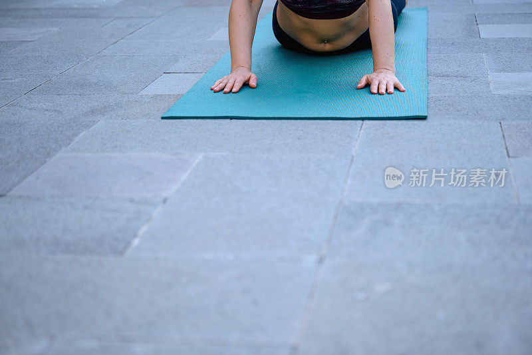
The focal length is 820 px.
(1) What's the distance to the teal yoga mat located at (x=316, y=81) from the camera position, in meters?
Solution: 2.05 meters
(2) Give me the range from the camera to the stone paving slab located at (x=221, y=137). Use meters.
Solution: 1.76 meters
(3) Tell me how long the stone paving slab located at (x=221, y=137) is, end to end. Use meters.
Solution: 0.62 meters
